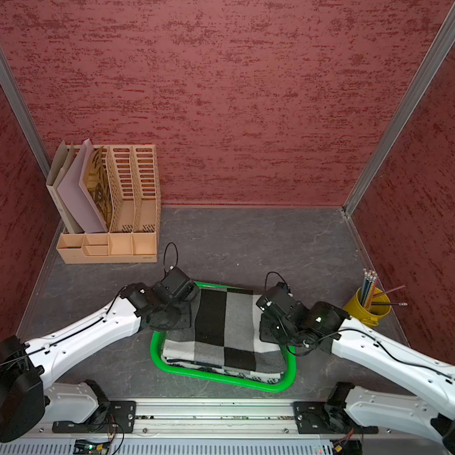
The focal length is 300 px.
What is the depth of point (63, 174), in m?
0.902
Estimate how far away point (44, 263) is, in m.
1.109
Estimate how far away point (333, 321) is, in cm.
53.7
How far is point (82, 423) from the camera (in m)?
0.616
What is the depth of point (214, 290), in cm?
87.0
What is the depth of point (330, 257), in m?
1.072
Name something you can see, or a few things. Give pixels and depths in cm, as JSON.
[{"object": "brown patterned book", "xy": [96, 178], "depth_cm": 102.6}, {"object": "lilac folder", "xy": [83, 214], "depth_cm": 104.3}]
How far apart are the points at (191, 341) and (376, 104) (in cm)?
91.0
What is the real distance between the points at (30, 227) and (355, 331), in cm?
99.9
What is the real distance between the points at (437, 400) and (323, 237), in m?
0.759
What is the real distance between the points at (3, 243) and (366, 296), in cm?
106.4
